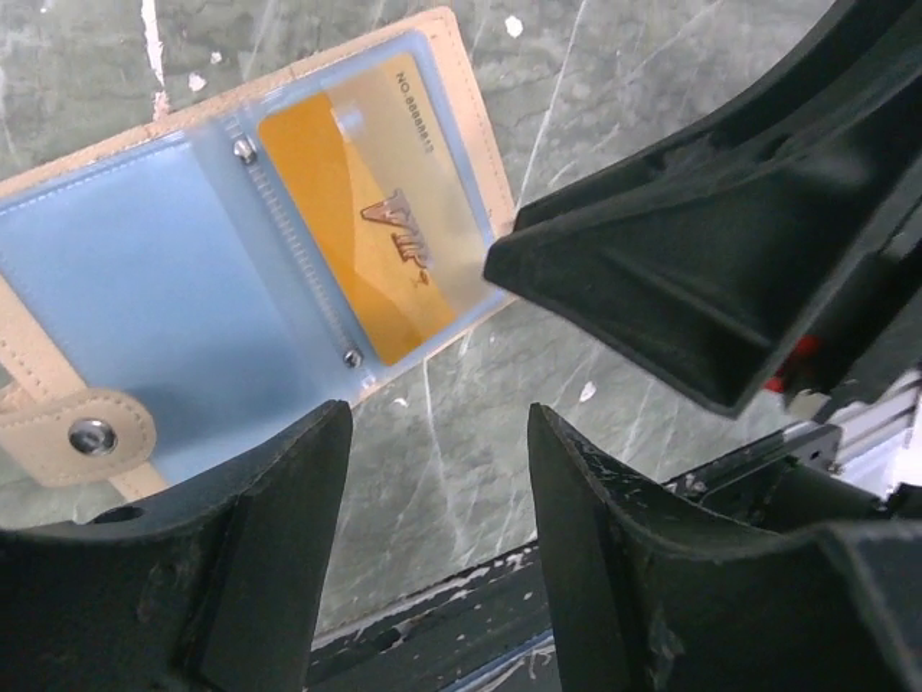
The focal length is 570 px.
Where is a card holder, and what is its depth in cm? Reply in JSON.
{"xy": [254, 265], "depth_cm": 16.7}
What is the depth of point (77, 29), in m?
0.133
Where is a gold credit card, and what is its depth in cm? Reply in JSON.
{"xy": [360, 154], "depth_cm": 17.7}
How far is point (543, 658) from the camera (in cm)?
29.6
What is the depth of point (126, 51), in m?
0.139
